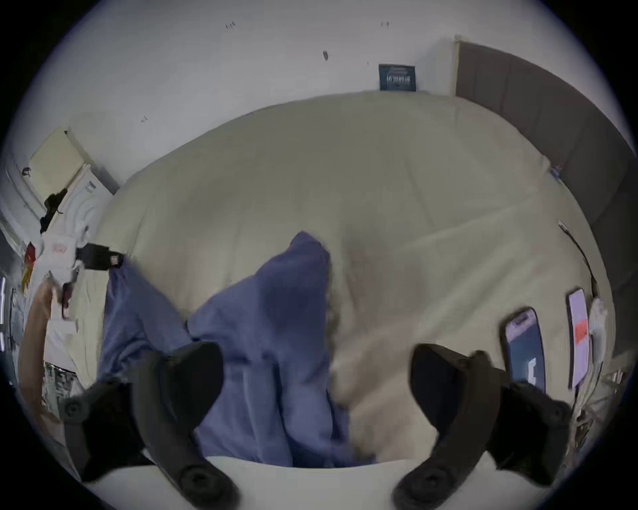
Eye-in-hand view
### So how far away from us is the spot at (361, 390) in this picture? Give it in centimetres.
Seen from the camera, the spot at (361, 390) lies at a depth of 14.8 centimetres.

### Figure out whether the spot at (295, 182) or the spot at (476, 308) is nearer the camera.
Of the spot at (476, 308) and the spot at (295, 182), the camera is closer to the spot at (476, 308).

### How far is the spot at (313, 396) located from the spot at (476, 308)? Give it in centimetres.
In the real scene, the spot at (313, 396) and the spot at (476, 308) are separated by 19.4 centimetres, point to point.

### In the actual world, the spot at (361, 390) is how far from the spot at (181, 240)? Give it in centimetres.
Going straight from the spot at (361, 390) to the spot at (181, 240) covers 36.2 centimetres.

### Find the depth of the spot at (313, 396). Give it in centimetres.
In camera coordinates, the spot at (313, 396) has a depth of 14.2 centimetres.

